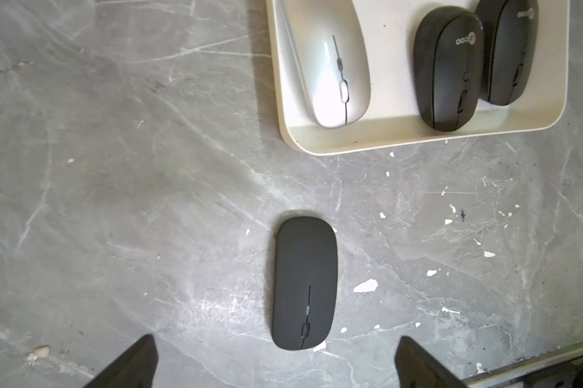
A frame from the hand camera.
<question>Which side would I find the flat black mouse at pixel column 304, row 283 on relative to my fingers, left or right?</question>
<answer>right</answer>
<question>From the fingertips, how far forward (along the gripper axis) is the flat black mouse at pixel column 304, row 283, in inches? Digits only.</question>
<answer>3.6</answer>
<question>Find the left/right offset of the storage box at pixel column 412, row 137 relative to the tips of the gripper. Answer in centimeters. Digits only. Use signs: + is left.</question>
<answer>-13.5</answer>
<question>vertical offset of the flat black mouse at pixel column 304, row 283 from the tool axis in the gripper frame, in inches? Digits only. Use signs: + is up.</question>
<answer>-2.0</answer>
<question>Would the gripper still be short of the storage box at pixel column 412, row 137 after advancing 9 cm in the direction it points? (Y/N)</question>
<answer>Y</answer>
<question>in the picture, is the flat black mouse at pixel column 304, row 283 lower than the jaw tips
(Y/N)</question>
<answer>N</answer>
